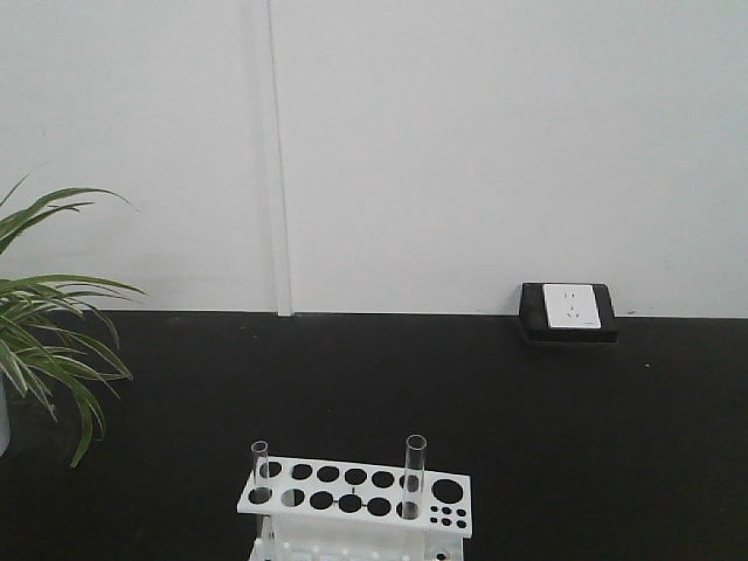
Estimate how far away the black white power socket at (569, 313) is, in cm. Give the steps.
Opposite edges: (569, 283), (569, 343)
Physical span: about 10.9 cm
Span in the image = 343 - 283 = 60 px
Focal length: about 580 px
Depth = focal length * physical span / span in the image = 580 * 10.9 / 60 = 105.4 cm
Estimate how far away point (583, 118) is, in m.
0.92
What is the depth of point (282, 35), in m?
0.88
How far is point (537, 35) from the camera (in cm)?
86.7
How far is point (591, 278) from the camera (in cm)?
103.4
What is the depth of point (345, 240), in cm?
101.4
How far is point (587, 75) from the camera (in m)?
0.89
